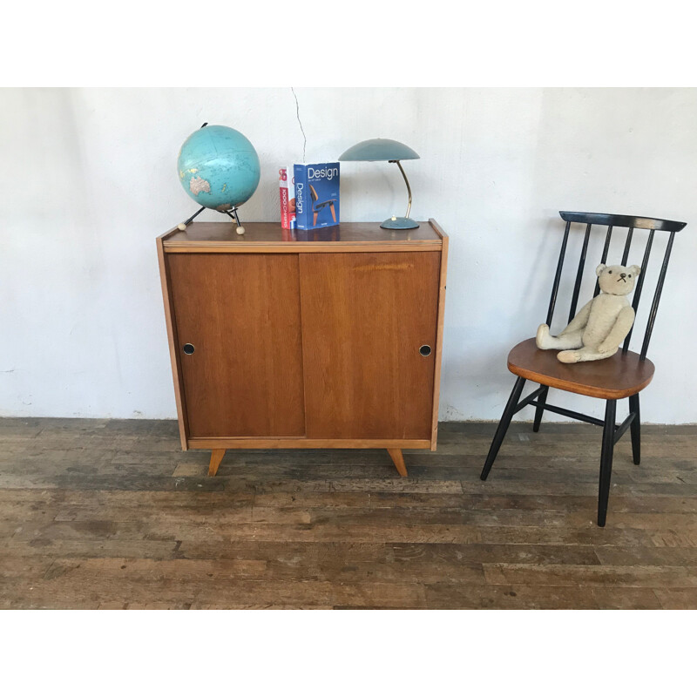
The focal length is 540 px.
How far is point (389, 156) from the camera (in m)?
1.959
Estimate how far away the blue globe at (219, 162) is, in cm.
191.9
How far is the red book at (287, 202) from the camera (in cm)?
210.5
